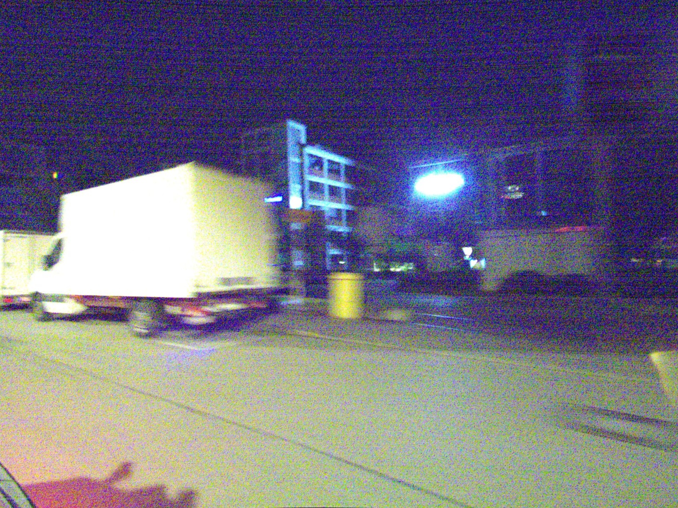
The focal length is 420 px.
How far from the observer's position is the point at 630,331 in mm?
9313

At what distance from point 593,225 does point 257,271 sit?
50.1ft

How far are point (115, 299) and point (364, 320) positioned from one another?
5609mm

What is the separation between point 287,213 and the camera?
1011 cm

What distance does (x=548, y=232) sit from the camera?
18.8m

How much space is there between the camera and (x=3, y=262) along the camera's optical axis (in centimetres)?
1212

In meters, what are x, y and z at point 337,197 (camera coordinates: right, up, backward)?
(-0.38, 8.48, -64.80)

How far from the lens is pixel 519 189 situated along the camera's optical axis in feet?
190

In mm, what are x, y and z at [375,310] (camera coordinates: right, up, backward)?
(878, -1345, -10330)

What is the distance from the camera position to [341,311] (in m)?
9.47

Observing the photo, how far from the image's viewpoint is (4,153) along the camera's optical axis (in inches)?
2382

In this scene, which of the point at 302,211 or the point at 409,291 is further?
the point at 409,291

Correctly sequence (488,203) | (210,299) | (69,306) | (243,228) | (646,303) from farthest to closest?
(488,203) → (646,303) → (69,306) → (243,228) → (210,299)

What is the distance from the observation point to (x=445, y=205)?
6141 cm

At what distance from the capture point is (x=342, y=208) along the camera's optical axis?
214 feet

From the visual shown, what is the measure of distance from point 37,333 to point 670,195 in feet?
72.1

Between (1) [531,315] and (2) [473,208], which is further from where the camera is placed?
(2) [473,208]

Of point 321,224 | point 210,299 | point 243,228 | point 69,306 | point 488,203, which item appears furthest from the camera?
point 488,203

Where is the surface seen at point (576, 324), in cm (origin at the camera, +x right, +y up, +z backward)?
(572, -166, -1043)

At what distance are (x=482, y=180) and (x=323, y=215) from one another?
31.5 meters

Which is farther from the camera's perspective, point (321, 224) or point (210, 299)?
point (321, 224)

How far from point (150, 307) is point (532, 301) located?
1380cm

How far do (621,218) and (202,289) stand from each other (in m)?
19.1
